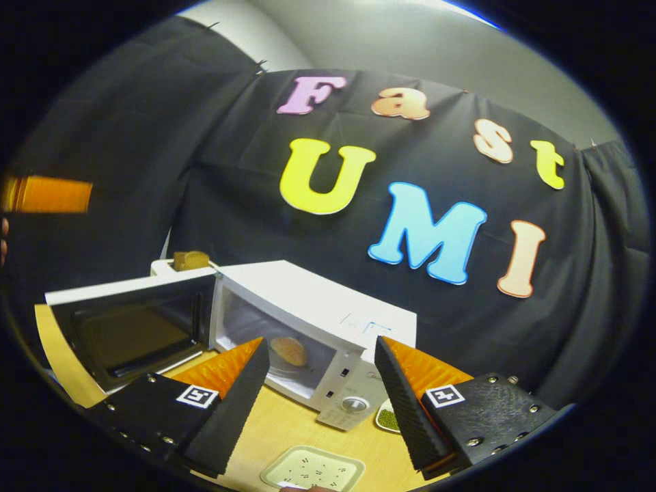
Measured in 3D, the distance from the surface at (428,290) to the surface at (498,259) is 28 cm.
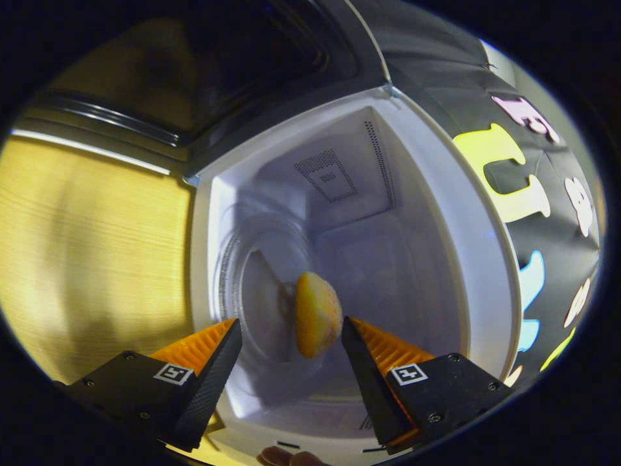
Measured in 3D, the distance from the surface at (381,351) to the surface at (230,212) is 18 cm.
